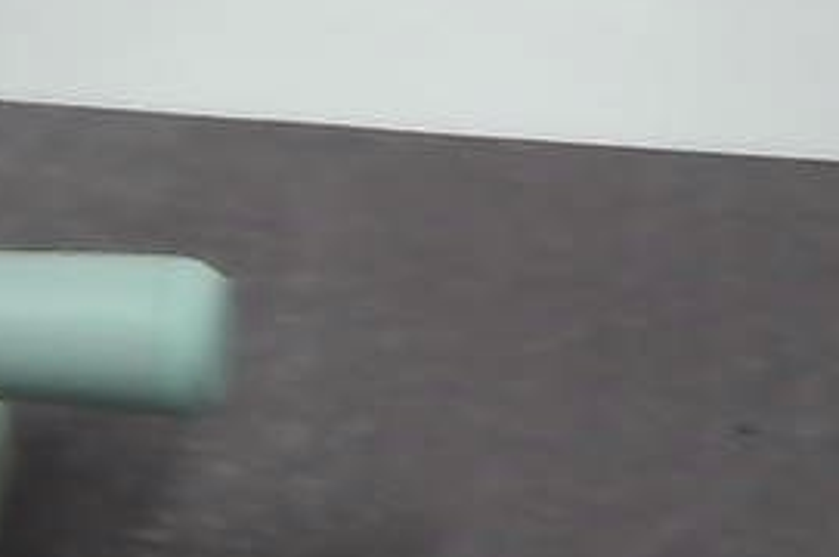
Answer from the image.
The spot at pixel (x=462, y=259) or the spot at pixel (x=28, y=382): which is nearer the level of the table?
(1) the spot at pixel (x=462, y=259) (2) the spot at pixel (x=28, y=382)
1
